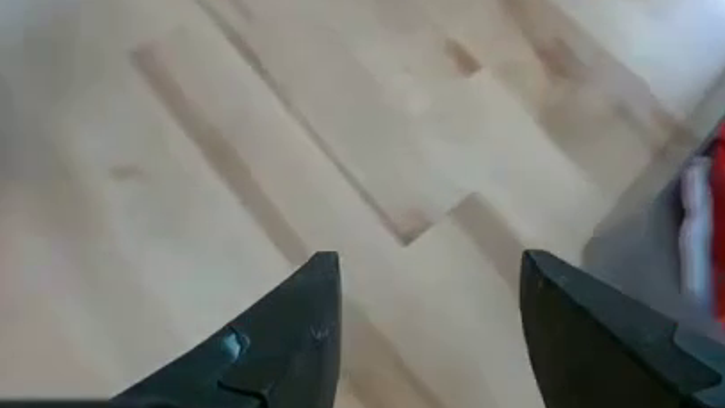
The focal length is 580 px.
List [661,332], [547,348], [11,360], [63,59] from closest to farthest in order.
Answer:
[661,332]
[547,348]
[11,360]
[63,59]

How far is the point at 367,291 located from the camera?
254 millimetres

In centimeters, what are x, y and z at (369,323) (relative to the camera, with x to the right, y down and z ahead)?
(0.3, 5.1, 25.1)

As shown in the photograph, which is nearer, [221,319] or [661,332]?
[661,332]

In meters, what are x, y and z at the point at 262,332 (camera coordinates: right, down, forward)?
(-0.012, 0.016, 0.074)

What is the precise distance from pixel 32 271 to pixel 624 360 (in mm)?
251

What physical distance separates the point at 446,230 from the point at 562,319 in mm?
171

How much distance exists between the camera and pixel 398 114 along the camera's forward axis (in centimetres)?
27.4

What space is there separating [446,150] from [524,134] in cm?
3.9

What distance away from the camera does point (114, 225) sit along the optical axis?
25.9 centimetres

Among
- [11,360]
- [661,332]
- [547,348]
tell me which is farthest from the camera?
[11,360]

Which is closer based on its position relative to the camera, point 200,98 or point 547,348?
point 547,348

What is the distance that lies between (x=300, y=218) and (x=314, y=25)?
0.10 meters

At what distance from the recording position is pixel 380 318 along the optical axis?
9.91 inches

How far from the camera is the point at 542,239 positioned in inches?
10.27

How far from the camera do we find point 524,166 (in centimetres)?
26.9

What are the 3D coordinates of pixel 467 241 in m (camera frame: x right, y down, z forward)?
(0.047, 0.017, 0.260)

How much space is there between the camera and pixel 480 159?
0.885 ft

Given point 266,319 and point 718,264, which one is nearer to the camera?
point 266,319

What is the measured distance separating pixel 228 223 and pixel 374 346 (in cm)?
8.3

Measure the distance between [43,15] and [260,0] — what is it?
104 millimetres

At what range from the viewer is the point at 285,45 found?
0.925 ft

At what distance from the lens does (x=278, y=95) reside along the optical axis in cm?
27.6
